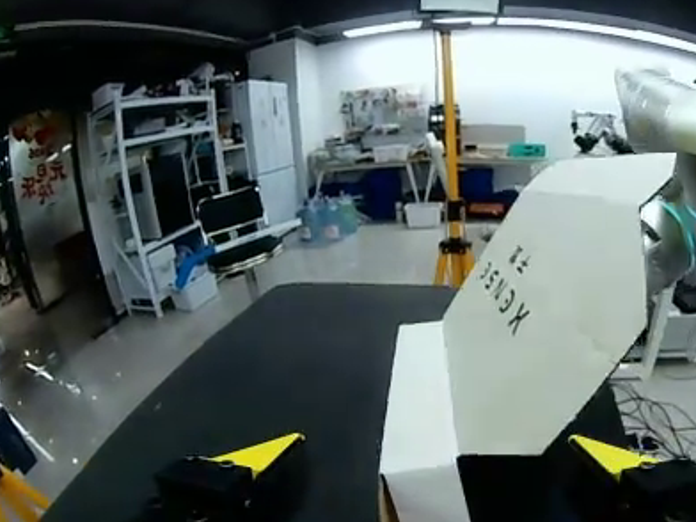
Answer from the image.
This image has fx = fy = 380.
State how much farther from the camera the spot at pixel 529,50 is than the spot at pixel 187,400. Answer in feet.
10.4 ft

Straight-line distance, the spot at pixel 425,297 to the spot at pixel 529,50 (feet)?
14.6 ft

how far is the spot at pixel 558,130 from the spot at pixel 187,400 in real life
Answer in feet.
15.3 ft

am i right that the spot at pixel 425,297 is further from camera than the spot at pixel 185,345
No

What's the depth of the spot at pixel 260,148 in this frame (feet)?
13.3 ft

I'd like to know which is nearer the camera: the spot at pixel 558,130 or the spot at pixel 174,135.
The spot at pixel 174,135

